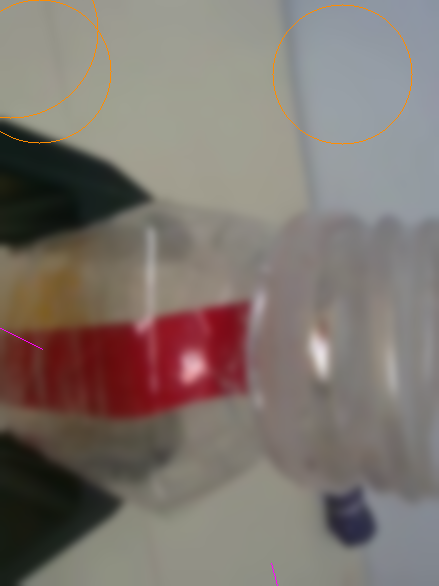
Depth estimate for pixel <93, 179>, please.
0.064 meters
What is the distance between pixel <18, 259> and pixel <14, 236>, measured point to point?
0.005 meters
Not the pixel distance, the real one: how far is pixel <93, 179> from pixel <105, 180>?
0.003 meters
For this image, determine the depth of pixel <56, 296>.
0.062 meters
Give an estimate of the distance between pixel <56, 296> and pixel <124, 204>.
0.021 meters
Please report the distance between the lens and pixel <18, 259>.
0.067 meters
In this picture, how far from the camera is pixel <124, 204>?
0.070 meters
